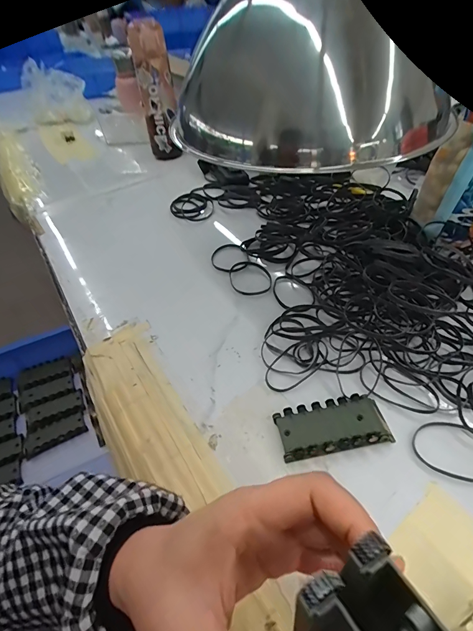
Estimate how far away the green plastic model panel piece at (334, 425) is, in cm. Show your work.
Edge pixels: (279, 436), (383, 416)
True size: about 9.2 cm
Apparent size = sqrt((383 - 279)^2 + (436 - 416)^2) = 106 px
Focal length: about 350 px
Depth = focal length * true size / apparent size = 350 * 9.2 / 106 = 30.4 cm
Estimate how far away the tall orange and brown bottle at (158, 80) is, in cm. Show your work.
Edge pixels: (142, 18), (171, 159)
True size: about 29.4 cm
Apparent size = sqrt((171 - 142)^2 + (159 - 18)^2) = 144 px
Depth = focal length * true size / apparent size = 350 * 29.4 / 144 = 71.5 cm
